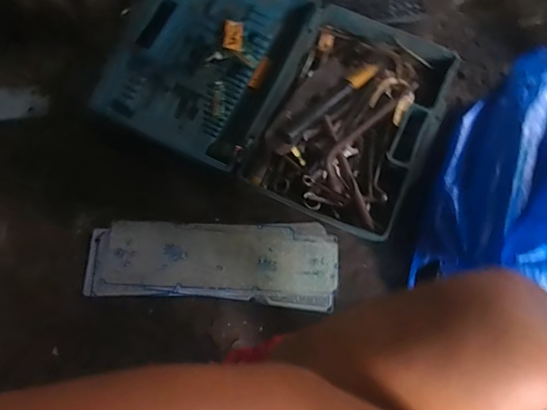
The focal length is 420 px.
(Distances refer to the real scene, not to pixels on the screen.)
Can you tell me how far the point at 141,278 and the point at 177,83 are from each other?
37.9 centimetres

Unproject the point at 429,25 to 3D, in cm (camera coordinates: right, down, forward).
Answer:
(34.7, -39.8, 92.0)

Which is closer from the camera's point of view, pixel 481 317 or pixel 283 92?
pixel 481 317

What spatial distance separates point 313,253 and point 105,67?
1.709 feet

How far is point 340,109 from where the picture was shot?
80.0 cm

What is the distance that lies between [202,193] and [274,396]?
620 millimetres

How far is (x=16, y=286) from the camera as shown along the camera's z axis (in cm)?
76.2

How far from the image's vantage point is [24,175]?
2.732ft

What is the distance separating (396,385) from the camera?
0.284 meters

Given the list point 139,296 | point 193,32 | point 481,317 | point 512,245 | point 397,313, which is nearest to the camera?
point 481,317

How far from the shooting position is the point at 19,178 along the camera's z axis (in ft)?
2.726

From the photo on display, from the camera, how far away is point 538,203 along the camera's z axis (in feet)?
1.987

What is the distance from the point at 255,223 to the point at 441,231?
0.328m

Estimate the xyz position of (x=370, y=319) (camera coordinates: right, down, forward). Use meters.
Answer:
(0.076, 0.090, 0.324)

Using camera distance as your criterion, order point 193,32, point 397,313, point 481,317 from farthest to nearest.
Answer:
point 193,32, point 397,313, point 481,317

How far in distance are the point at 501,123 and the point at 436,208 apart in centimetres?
19.9

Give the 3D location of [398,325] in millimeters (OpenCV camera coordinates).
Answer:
(93, 89, 306)

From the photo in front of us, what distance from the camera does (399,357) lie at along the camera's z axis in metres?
0.290

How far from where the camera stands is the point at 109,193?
83.2 centimetres

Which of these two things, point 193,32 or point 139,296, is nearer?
point 139,296

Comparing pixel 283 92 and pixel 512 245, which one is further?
pixel 283 92

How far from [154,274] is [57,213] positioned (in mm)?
235

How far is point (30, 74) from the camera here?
0.888 m
